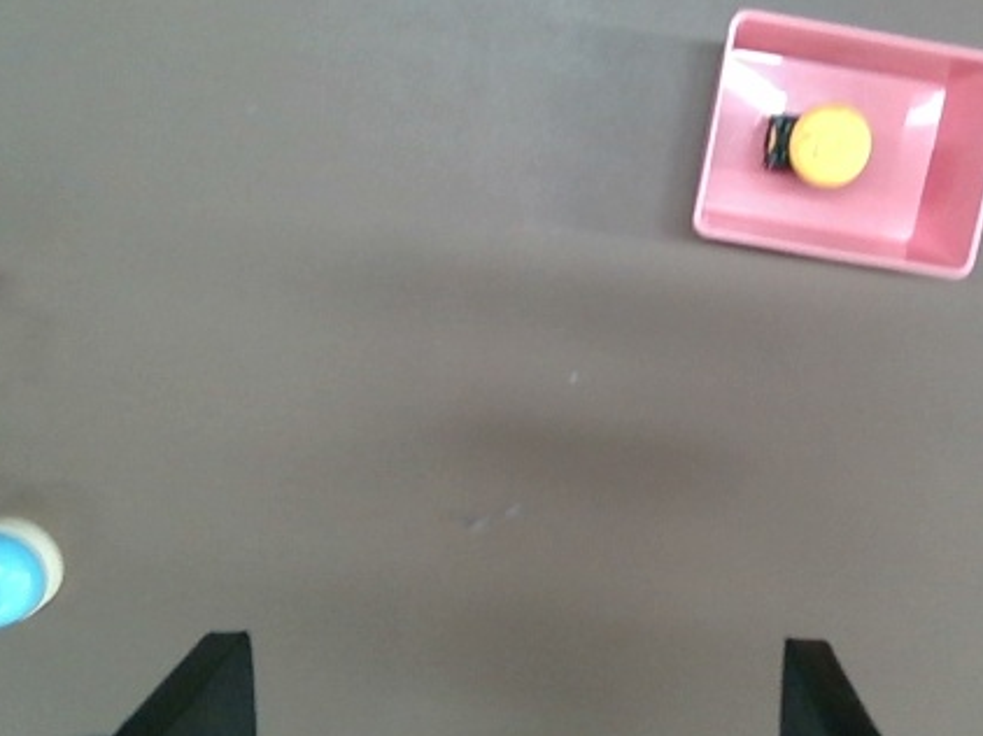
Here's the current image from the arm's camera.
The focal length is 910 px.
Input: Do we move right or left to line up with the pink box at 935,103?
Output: Right for the pink box at 935,103.
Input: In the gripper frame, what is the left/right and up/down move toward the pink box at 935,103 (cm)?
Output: You'd move 21.0 centimetres right and 14.9 centimetres up.
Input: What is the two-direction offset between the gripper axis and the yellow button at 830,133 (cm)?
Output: Move 12.7 centimetres right and 12.3 centimetres up.
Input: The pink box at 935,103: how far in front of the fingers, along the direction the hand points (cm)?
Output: That'd be 35.7 centimetres.
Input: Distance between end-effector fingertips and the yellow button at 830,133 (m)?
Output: It's 0.324 metres.
